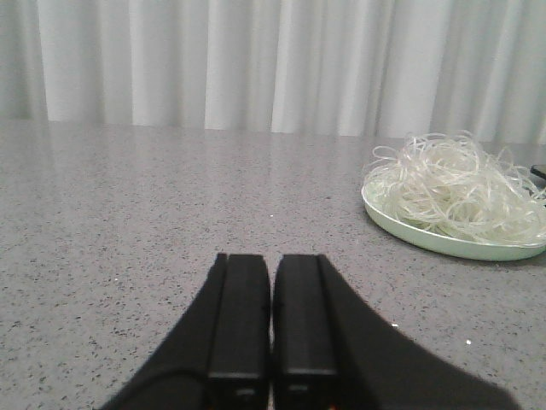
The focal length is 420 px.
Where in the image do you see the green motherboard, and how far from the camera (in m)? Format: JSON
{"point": null, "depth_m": null}

Find a plate. Give the pixel, then the depth in m. Format: JSON
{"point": [444, 245], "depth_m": 0.350}

For this image, determine the depth of the surface at (502, 237). Answer in m. Format: JSON
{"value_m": 0.337}

